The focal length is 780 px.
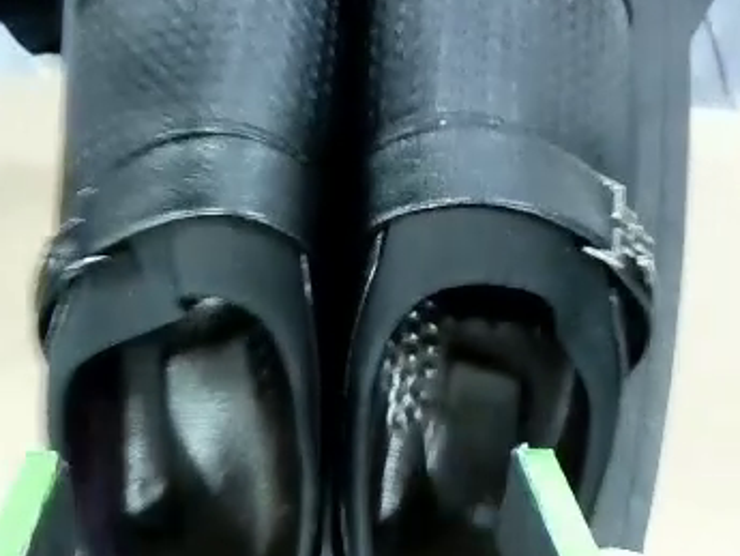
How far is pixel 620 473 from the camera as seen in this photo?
0.251m

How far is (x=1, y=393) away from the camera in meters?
0.325

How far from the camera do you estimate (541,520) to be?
0.123 meters

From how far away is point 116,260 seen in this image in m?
0.156

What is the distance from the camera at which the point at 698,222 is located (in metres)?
0.340

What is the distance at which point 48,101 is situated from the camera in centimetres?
34.3

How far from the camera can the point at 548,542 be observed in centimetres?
11.8

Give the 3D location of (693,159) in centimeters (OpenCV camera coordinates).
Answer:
(15.5, -5.4, 34.5)

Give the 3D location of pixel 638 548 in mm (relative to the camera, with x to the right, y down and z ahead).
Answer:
(98, 96, 257)

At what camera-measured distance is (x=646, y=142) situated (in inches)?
9.29

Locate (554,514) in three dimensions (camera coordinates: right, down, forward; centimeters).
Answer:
(3.1, 3.9, 12.3)

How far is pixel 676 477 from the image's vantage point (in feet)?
1.064

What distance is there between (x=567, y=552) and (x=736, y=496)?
10.22 inches
